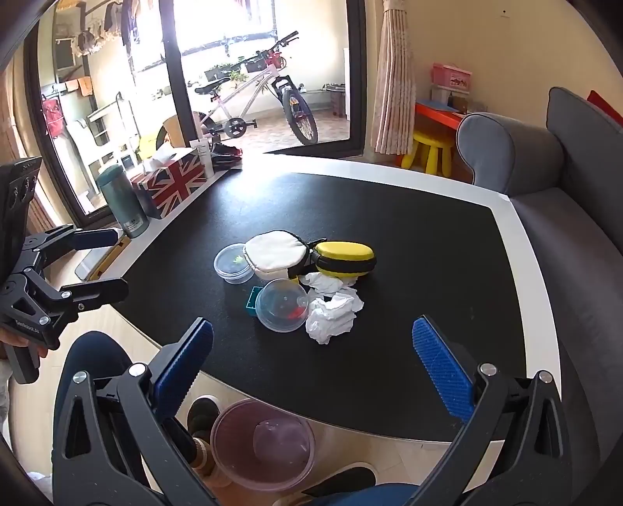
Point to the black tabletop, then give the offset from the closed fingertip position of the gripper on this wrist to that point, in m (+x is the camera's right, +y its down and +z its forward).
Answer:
(409, 241), offset (0.153, -0.053, 0.223)

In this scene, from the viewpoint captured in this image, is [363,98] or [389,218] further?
[363,98]

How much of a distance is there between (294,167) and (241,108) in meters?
1.294

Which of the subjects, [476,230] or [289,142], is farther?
[289,142]

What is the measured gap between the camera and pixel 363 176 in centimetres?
50.3

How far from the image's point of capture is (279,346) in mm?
251

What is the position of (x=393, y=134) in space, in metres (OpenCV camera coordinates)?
(0.487, -0.699, 1.234)

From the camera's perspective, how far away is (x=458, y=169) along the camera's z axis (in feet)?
4.580

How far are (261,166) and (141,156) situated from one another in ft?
8.372

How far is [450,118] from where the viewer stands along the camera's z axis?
0.891 metres

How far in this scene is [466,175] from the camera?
4.421ft

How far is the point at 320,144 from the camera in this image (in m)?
1.503

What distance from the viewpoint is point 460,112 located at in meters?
0.996

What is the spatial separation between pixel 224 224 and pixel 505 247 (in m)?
0.514

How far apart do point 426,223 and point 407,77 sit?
1.133 meters

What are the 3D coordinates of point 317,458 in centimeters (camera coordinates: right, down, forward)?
(1.7, 53.9, 45.5)

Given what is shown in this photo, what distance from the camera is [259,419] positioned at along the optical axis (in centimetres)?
51.4

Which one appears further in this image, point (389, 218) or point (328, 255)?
point (389, 218)

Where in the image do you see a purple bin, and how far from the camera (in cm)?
[263,444], 47.3 cm
